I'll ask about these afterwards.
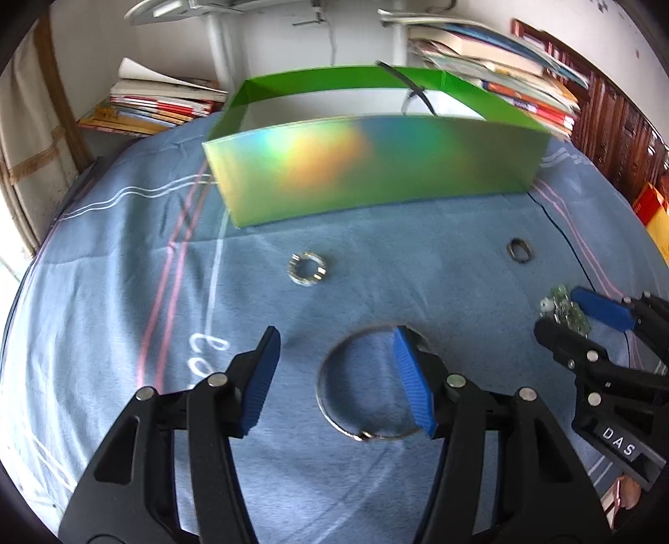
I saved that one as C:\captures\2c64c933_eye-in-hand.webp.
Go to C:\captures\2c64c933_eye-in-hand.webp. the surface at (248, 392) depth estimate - 2.8 inches
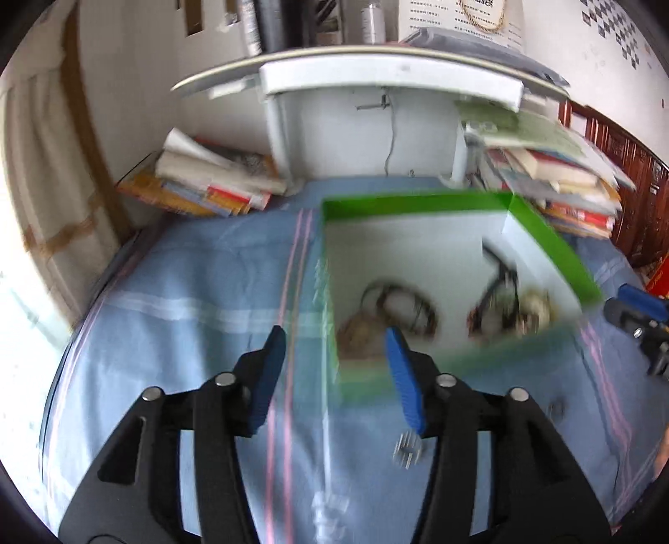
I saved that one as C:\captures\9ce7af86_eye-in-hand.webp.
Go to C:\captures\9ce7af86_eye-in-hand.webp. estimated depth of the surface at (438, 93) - 15.3 inches
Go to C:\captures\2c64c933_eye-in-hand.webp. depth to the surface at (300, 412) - 4.2 inches
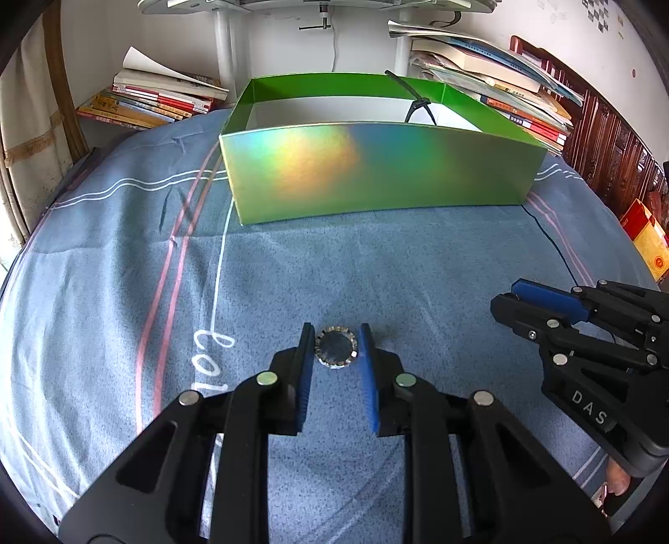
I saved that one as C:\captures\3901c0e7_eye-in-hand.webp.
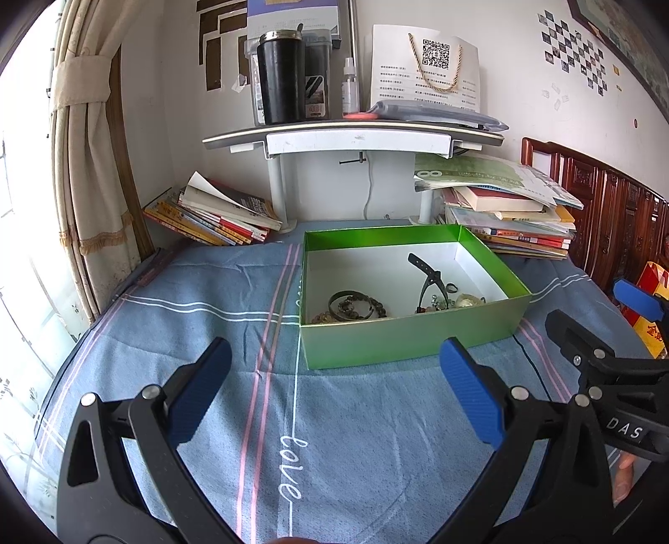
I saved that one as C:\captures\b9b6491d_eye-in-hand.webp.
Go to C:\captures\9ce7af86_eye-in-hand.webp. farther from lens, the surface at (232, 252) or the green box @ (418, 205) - The surface at (232, 252)
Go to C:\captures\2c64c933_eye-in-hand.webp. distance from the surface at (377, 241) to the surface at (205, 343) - 4.8 inches
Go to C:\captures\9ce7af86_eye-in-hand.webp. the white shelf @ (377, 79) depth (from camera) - 6.7 inches
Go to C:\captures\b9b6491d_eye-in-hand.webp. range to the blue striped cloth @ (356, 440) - 7.7 inches
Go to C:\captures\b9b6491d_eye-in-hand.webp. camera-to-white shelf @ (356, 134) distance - 11.4 inches
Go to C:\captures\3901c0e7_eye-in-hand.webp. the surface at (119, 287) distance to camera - 5.4 inches
